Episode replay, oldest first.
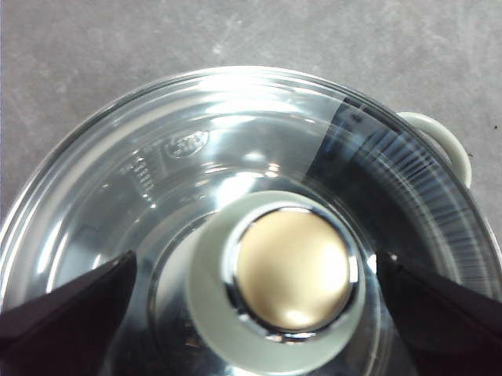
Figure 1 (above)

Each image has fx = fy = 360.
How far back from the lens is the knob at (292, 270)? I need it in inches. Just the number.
4.6
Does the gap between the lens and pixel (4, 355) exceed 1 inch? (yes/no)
Yes
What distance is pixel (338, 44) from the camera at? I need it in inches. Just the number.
15.9
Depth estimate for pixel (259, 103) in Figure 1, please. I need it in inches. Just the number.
7.9
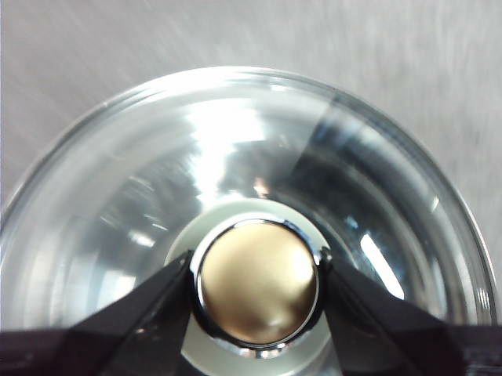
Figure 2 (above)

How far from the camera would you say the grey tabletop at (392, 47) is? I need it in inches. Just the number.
18.6
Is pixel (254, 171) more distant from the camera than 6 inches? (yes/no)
Yes
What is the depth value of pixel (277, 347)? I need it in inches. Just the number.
4.0
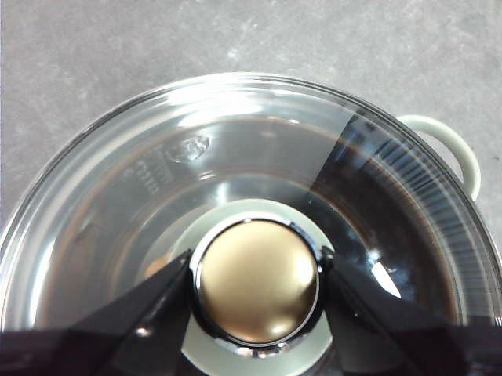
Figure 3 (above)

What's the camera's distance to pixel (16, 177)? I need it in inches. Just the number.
13.0
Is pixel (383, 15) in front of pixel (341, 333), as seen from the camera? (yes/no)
No
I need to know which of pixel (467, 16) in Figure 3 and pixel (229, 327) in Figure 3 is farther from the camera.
pixel (467, 16) in Figure 3
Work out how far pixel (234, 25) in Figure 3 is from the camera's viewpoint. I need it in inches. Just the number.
15.6
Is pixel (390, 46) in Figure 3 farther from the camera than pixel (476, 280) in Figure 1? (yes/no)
Yes
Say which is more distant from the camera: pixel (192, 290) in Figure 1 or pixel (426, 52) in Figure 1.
pixel (426, 52) in Figure 1
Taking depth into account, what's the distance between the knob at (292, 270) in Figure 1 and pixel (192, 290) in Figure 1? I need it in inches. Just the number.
1.6
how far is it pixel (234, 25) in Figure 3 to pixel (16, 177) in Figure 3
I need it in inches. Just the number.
10.5
